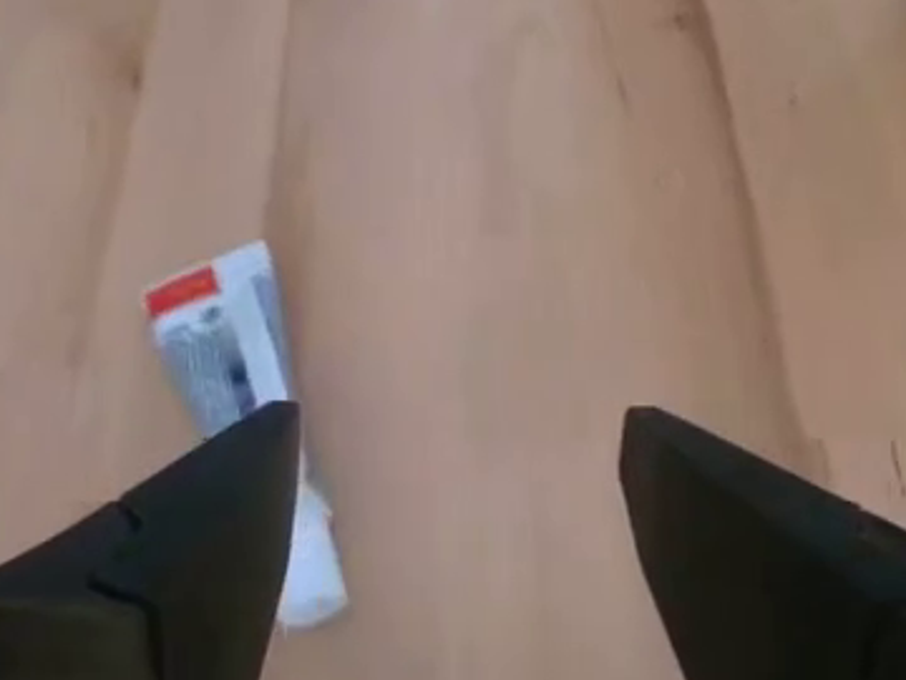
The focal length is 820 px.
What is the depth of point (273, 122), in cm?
25.5
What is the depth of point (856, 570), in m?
0.063
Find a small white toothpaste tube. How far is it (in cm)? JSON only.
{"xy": [215, 311], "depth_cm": 21.5}
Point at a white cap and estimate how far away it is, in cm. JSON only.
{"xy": [315, 588], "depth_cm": 18.5}
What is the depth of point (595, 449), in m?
0.200
